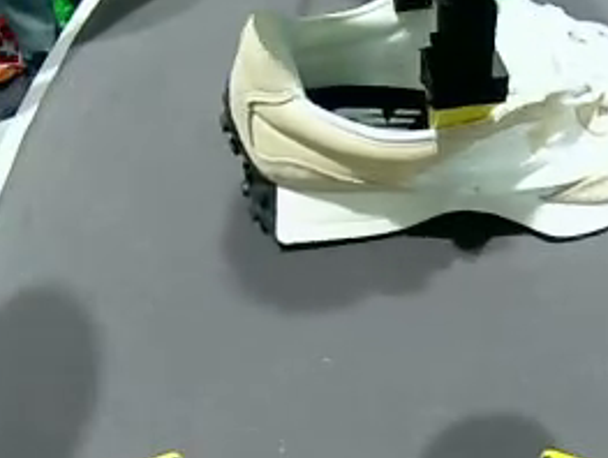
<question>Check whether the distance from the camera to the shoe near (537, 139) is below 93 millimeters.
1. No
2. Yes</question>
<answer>1</answer>
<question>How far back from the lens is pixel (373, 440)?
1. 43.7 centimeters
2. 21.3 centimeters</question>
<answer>2</answer>
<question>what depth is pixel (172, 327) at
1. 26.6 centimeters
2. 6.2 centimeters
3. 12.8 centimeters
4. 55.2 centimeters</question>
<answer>1</answer>
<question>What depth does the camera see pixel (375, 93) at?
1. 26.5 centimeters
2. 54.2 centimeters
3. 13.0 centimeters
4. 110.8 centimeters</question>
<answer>1</answer>
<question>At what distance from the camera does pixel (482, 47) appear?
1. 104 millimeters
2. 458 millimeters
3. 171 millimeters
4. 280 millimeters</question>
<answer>3</answer>
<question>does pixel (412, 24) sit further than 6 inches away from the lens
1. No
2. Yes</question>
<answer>2</answer>
